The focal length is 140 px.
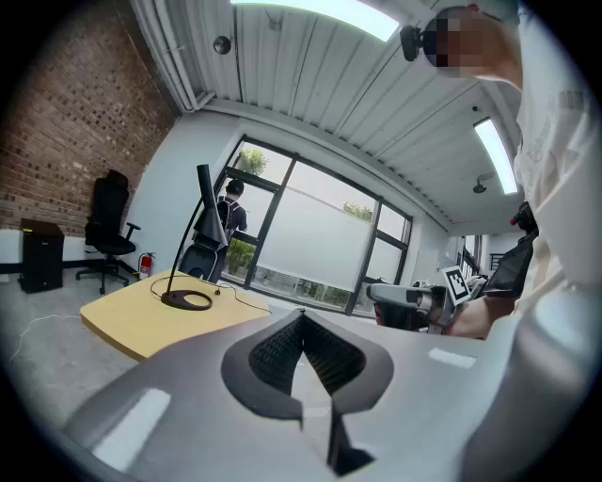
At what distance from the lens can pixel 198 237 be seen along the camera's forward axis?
1.164 metres

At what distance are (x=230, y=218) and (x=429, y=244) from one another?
3.510 m

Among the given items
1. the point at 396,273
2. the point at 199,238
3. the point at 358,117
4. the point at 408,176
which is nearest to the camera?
the point at 199,238

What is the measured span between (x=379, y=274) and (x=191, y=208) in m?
3.153

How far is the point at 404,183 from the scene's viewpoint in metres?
2.083

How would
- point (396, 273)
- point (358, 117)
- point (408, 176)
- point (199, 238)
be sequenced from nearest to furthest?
1. point (199, 238)
2. point (358, 117)
3. point (408, 176)
4. point (396, 273)

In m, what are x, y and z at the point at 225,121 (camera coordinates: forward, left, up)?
(1.620, 1.130, 1.831)

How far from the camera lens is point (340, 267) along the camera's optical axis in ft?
7.375

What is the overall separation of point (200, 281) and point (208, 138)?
2067mm

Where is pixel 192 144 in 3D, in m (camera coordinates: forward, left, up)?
(1.509, 1.546, 1.412)

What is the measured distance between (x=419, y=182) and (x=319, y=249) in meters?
2.176

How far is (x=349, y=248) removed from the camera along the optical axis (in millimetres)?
2285

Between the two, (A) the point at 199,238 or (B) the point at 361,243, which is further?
(B) the point at 361,243

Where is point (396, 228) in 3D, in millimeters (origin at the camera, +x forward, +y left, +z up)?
(2591, -1988, 292)

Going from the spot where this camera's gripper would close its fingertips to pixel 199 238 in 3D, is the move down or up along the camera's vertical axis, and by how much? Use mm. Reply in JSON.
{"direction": "up", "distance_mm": 89}

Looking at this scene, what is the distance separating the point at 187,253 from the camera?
1.164 meters

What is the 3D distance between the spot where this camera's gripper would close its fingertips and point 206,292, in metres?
0.714

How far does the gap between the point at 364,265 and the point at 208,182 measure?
2.418m

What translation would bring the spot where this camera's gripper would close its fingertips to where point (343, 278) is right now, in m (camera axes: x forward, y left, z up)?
(2.147, -0.719, -0.540)

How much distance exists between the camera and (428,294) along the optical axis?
7.27 inches

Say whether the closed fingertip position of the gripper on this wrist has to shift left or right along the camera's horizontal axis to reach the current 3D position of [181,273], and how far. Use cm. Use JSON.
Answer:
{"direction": "left", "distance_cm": 70.3}

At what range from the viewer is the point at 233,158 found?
74.90 inches

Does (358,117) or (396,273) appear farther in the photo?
(396,273)

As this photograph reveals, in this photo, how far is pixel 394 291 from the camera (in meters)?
0.206

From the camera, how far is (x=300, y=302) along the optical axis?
2.038 m

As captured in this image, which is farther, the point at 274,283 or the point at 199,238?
the point at 274,283

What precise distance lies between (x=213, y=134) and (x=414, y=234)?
156.04 inches
